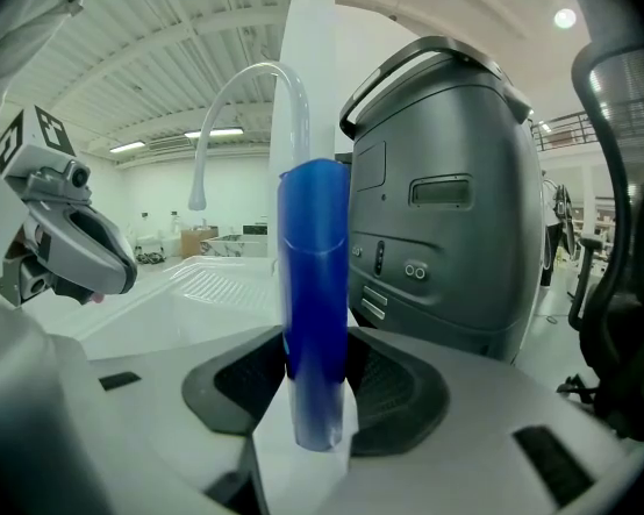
Operator: From the camera's point of view, is the point at (409, 188) or the point at (463, 338) farther away?
Robot: Ranking the point at (463, 338) and the point at (409, 188) by depth, the farther comes out as the point at (409, 188).
Operator: How much distance separates the camera from the point at (209, 127)?
Robot: As far as I can tell, the point at (209, 127) is 19.0 cm from the camera.
Operator: depth of the point at (243, 119)
Robot: The camera is separated from the point at (243, 119) by 249.0 cm.
Operator: distance camera the point at (434, 241)
Robot: Looking through the camera, the point at (434, 241) is about 30.1 cm away.
